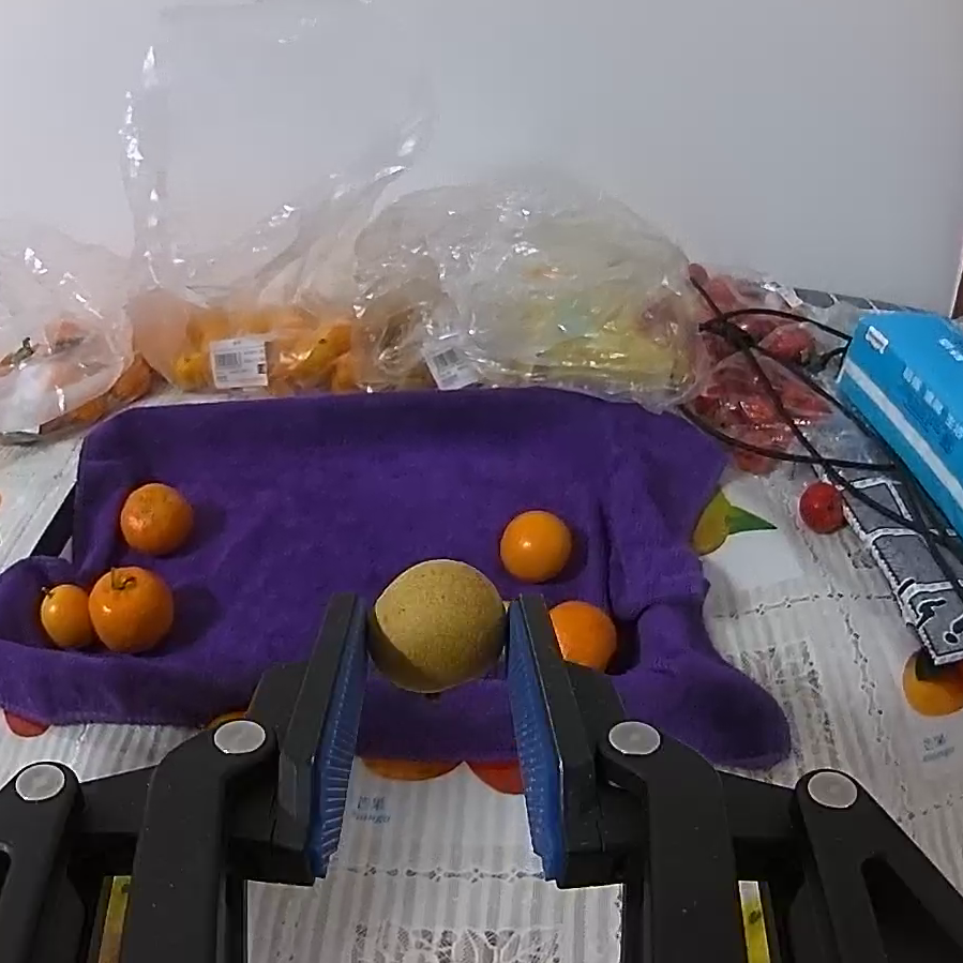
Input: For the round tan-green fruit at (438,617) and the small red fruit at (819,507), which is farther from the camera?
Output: The small red fruit
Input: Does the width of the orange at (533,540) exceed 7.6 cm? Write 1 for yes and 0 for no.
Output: 0
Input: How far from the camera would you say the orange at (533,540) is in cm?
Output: 30.4 cm
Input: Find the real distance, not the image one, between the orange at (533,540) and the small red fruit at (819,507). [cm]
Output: 16.3 cm
